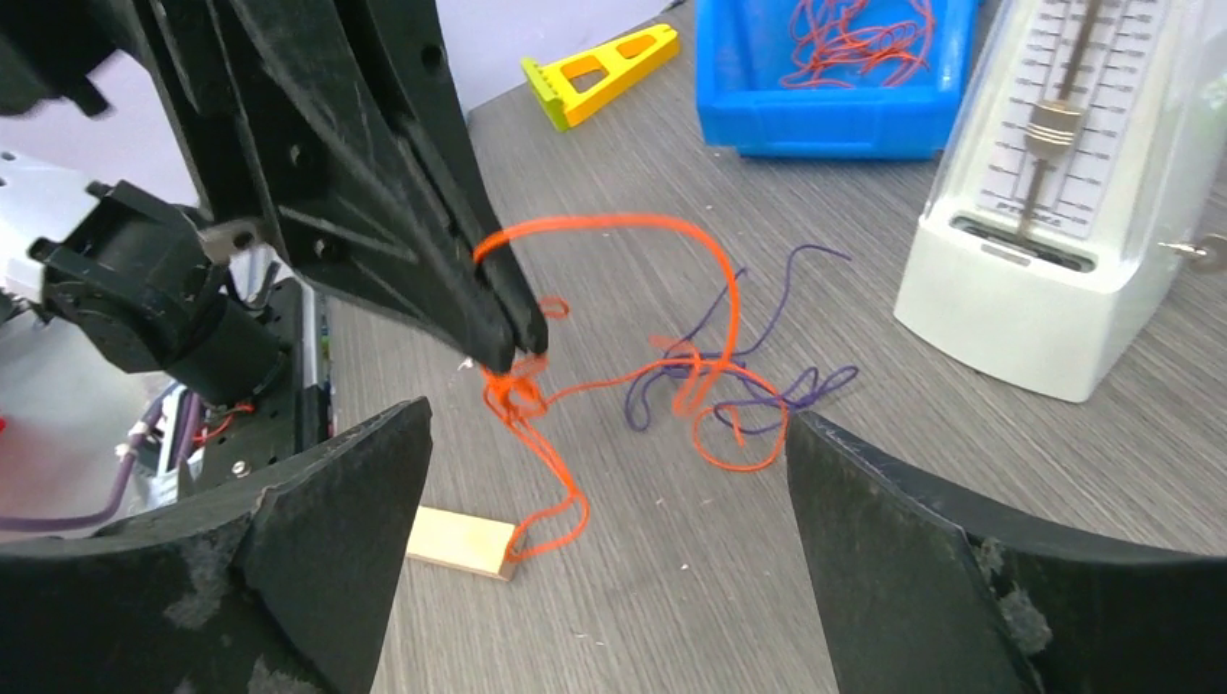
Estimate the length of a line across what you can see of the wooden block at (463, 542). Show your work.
True size ≈ 2.6 cm
Endpoints: (458, 569), (470, 515)
Size in the image = sqrt((470 - 458)^2 + (569 - 515)^2) = 55 px
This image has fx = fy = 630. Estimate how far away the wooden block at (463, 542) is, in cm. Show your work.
Depth = focal length * true size / size in the image = 630 * 2.6 / 55 = 29.8 cm
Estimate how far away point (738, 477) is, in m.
0.30
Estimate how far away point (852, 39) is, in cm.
47.0
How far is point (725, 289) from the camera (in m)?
0.37
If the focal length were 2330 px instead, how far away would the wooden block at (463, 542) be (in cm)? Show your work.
Depth = focal length * true size / size in the image = 2330 * 2.6 / 55 = 110.1 cm
